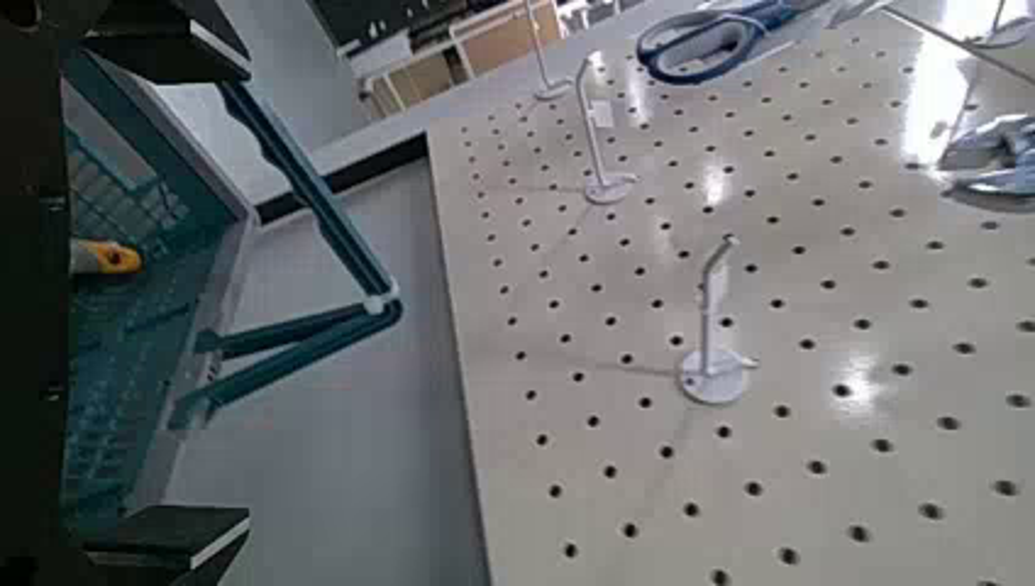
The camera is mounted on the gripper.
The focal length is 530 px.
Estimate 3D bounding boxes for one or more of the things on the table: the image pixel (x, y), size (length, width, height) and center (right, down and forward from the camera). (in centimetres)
1. white pegboard hook: [711, 374]; [3.1, 3.1, 11.8]; [9.4, 2.8, 25.5] cm

